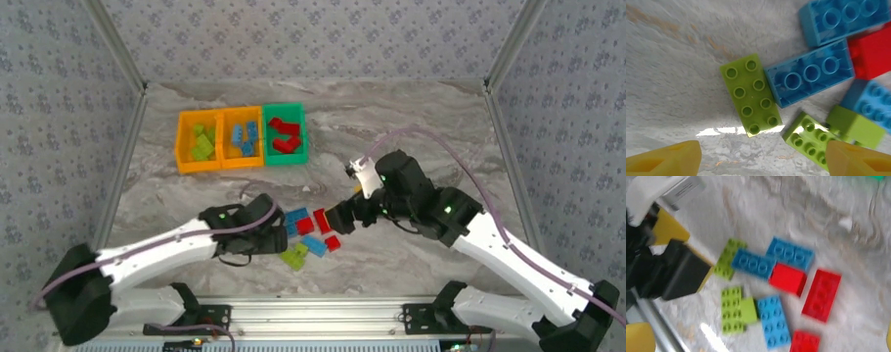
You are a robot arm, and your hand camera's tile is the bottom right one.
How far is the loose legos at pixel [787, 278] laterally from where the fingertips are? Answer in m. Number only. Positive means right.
0.025
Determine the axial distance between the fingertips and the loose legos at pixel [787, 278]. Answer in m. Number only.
0.190
